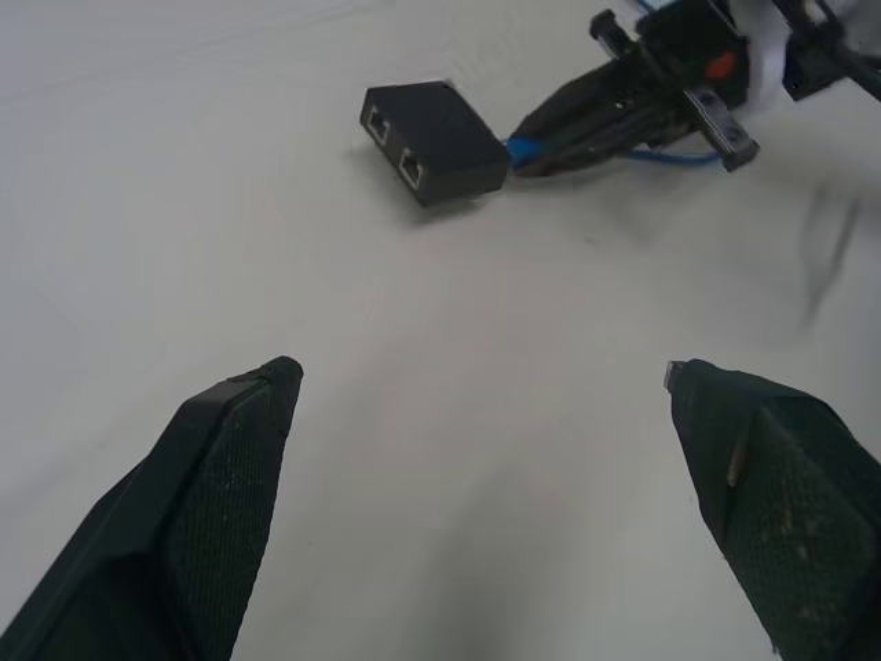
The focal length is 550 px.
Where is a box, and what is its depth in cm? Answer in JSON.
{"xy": [434, 137], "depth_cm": 23.2}
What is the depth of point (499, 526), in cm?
16.4
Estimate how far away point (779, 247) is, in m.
0.292
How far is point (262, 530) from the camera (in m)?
0.084
